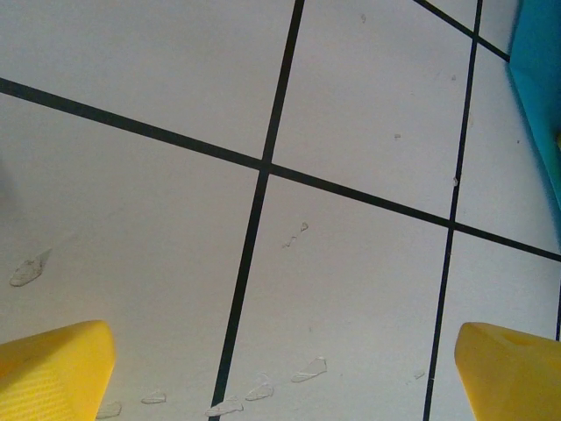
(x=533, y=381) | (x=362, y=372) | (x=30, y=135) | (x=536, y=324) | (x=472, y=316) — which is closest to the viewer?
(x=533, y=381)

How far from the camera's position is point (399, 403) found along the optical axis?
0.149 m

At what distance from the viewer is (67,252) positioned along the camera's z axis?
9.9cm

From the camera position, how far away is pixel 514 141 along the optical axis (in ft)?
0.624

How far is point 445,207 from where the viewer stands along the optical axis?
16.5 centimetres

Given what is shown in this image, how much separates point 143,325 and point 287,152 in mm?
77

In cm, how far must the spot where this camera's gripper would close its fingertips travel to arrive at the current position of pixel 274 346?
3.5

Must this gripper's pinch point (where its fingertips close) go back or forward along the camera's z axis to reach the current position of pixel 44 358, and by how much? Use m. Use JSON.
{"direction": "back", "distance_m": 0.023}

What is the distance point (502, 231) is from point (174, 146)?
17.1cm

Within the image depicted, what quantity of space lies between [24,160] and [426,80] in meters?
0.163

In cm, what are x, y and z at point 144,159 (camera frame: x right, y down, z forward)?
(-4.3, -1.7, 10.9)

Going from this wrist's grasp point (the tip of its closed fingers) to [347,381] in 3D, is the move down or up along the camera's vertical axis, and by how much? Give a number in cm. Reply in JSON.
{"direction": "down", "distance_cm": 3.4}

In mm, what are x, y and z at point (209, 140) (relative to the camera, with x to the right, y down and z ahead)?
(-24, -24, 118)

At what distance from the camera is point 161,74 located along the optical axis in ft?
0.368

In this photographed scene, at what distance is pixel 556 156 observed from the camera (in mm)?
202

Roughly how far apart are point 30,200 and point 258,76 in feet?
0.273

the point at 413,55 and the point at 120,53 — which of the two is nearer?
the point at 120,53

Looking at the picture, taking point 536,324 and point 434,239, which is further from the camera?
point 536,324

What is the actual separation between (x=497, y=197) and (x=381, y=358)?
0.106 meters

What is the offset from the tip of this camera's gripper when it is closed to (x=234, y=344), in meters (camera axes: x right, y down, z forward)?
(-0.017, 0.011, 0.025)

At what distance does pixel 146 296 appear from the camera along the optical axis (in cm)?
10.8

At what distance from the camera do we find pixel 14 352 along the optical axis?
0.073 m

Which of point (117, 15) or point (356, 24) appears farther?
point (356, 24)

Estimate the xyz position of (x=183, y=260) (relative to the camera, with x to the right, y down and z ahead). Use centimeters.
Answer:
(-3.1, 1.6, 11.3)

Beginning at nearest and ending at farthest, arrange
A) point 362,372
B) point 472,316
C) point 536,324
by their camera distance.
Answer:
1. point 362,372
2. point 472,316
3. point 536,324

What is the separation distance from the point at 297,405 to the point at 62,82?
133mm

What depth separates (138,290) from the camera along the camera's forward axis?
4.21 inches
